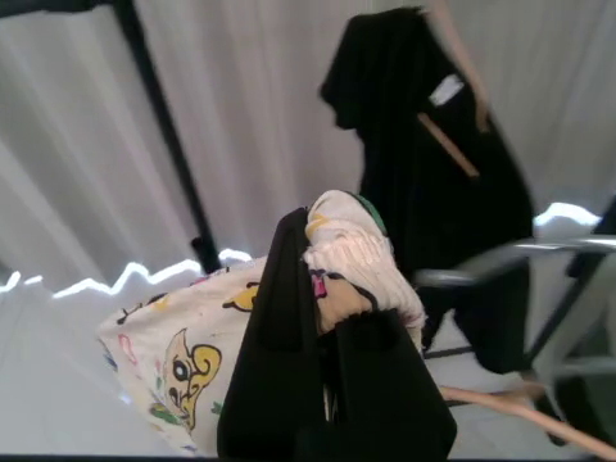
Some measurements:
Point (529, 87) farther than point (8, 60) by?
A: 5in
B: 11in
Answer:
B
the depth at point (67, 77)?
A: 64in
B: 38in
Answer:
B
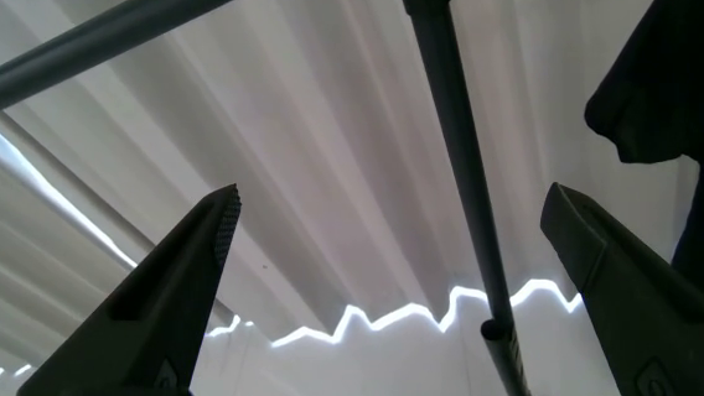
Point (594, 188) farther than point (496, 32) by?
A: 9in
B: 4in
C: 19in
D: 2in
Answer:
A
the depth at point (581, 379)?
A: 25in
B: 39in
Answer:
B
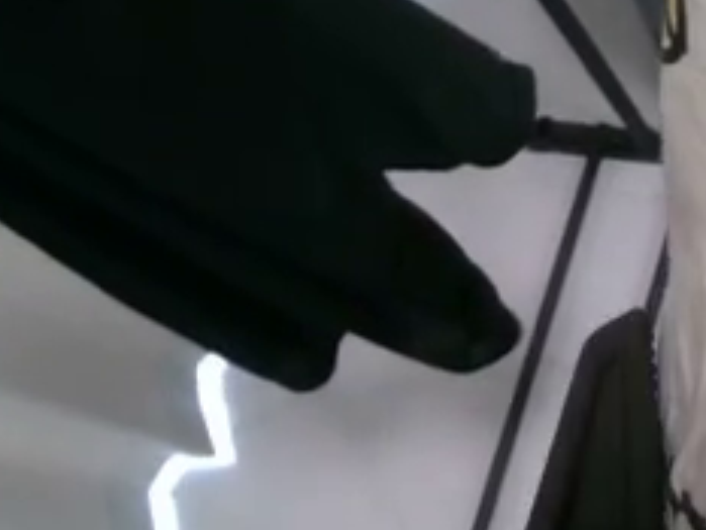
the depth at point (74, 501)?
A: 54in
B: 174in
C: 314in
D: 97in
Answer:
A
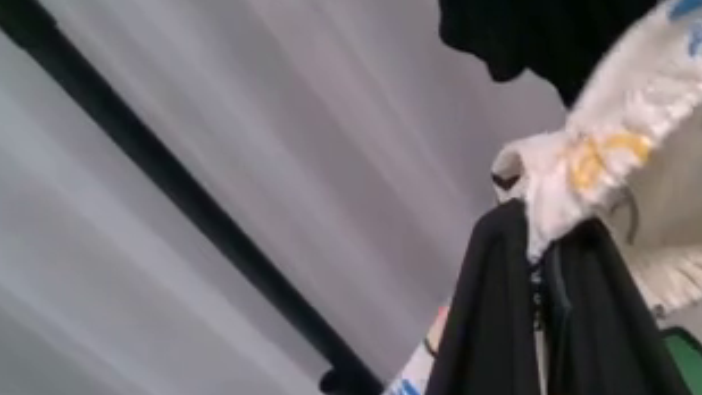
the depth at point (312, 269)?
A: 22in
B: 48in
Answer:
B
